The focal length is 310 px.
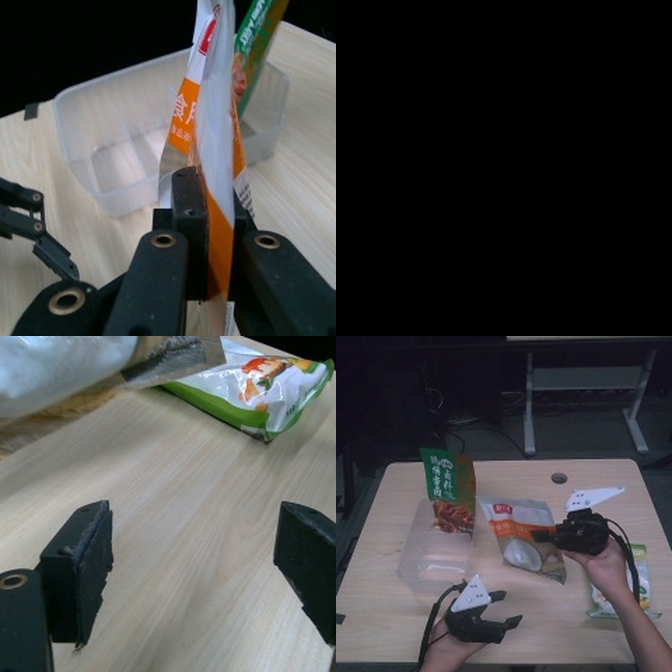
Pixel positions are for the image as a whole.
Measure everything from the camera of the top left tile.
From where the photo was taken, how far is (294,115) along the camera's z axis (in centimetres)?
41.1

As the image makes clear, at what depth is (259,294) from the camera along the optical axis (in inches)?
2.33

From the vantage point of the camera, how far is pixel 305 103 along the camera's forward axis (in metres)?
0.427

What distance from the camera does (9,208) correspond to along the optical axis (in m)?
0.211

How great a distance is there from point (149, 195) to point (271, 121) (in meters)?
0.168

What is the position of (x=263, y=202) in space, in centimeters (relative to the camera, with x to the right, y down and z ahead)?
(10.1, 3.6, 32.1)

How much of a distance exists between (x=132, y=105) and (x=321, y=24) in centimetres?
132.4

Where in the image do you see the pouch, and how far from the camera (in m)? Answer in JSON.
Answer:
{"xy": [213, 174], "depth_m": 0.074}

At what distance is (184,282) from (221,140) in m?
0.033

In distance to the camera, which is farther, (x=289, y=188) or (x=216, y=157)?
(x=289, y=188)

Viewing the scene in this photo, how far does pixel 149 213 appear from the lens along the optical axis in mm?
332

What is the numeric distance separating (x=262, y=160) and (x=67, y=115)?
236 millimetres

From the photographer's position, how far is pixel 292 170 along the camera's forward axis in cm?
34.6

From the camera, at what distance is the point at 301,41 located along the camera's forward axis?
0.550m

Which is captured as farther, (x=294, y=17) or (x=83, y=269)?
(x=294, y=17)

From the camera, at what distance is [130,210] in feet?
1.085

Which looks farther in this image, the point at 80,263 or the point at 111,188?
the point at 111,188

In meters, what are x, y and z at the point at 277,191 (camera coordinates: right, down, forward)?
(0.119, 0.025, 0.329)
